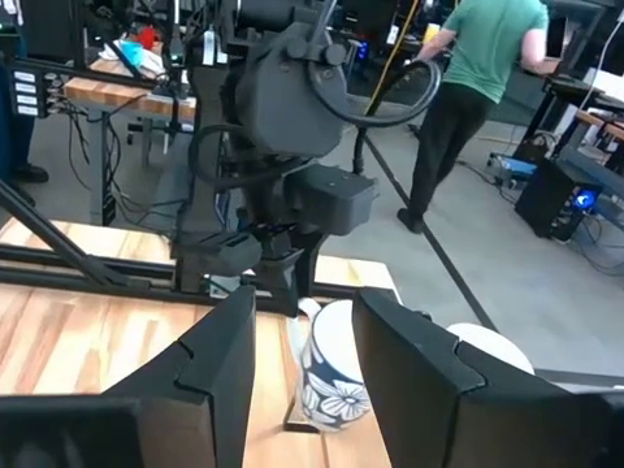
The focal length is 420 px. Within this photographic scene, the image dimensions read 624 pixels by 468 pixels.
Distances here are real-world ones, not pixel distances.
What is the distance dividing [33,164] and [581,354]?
3297mm

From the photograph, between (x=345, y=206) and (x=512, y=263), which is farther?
(x=512, y=263)

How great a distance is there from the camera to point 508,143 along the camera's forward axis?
5.300 metres

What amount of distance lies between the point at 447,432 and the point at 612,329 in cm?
316.7

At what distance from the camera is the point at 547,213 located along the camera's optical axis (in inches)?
136.75

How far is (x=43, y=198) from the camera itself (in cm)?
217.9

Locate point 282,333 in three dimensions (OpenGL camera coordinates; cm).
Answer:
(-5.1, -16.5, -70.6)

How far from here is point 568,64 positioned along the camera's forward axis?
4075mm

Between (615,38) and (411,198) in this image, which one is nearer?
(411,198)

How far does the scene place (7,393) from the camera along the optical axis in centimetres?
49.2

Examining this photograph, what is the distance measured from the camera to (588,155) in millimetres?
3741

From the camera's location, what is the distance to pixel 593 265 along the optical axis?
329.0cm

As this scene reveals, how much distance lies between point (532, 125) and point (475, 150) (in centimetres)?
67.4

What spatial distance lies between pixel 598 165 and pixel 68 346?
393.9cm

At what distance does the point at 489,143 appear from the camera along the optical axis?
5.289m

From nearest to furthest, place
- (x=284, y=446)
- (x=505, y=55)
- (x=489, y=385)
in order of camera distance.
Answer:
(x=489, y=385) → (x=284, y=446) → (x=505, y=55)

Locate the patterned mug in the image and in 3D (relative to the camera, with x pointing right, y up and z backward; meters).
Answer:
(332, 371), at (0.015, -0.107, -0.335)

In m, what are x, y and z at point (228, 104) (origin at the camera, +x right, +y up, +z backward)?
(-0.063, 0.096, -0.312)
